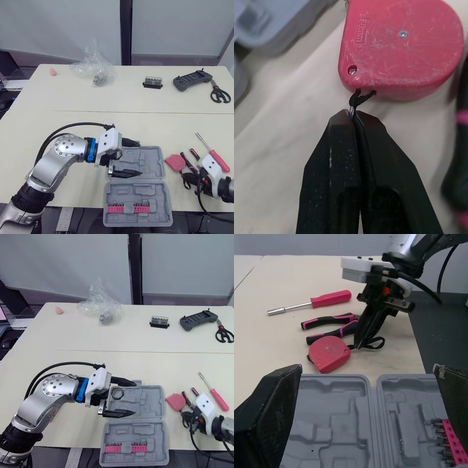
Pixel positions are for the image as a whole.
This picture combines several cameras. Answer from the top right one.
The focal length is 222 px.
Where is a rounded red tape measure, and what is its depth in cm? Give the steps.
Pixel: (401, 47)
Edge pixels: (341, 41), (463, 50)
Span in the image = √((463 − 341)² + (50 − 41)²) = 122 px
Actual span ≈ 5.6 cm
Depth = focal length × actual span ÷ span in the image = 222 × 5.6 ÷ 122 = 10.2 cm
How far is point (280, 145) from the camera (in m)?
0.12
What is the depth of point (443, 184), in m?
0.09
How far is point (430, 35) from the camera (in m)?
0.10
